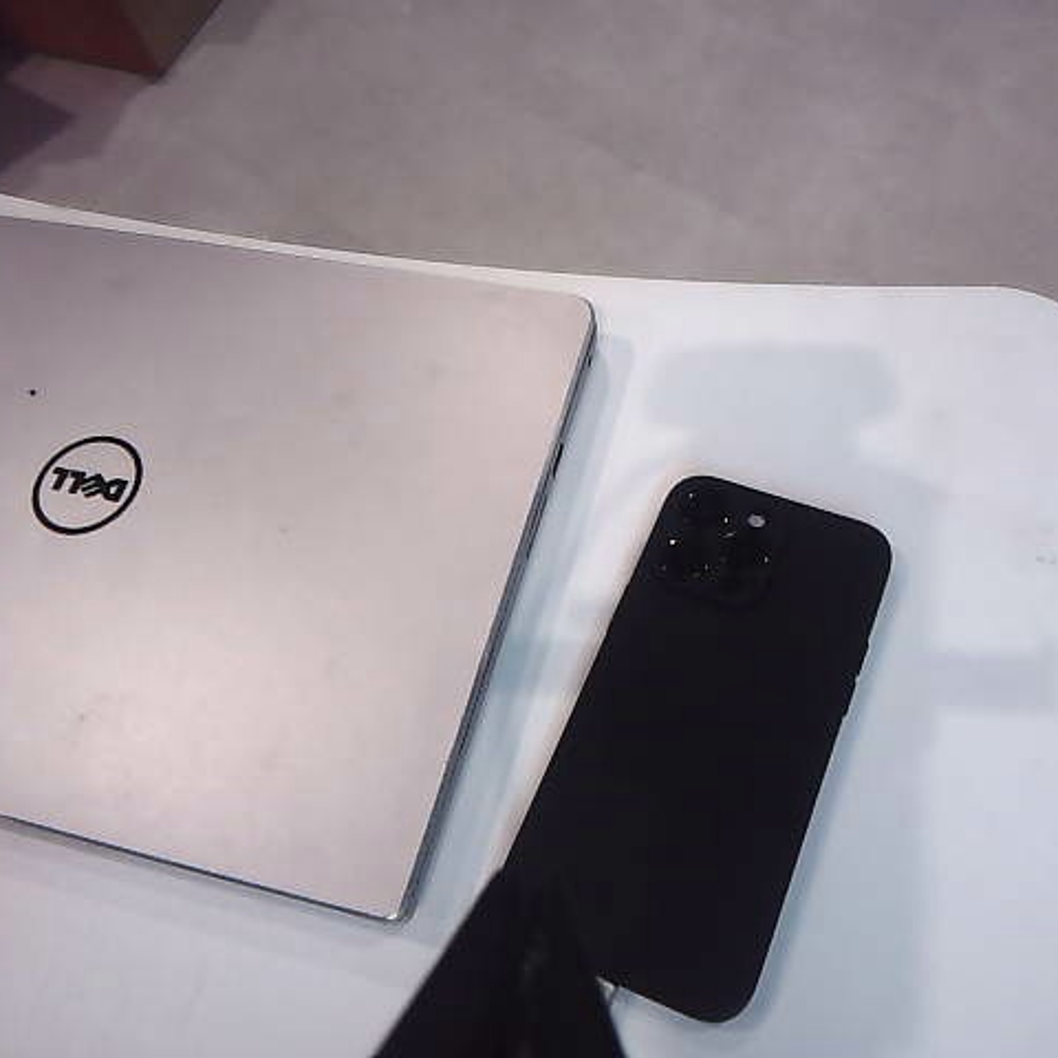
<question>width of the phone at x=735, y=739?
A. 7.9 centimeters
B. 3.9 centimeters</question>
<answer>A.</answer>
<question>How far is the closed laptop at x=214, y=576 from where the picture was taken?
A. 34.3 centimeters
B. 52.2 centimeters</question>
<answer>A.</answer>
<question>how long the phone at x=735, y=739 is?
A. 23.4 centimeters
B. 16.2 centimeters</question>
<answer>B.</answer>
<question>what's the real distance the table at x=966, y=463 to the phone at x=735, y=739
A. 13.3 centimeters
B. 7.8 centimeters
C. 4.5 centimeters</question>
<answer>A.</answer>
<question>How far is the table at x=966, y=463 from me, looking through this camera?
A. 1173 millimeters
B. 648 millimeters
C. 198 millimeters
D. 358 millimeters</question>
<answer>D.</answer>
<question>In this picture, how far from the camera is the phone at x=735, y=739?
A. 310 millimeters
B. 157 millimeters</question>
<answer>A.</answer>
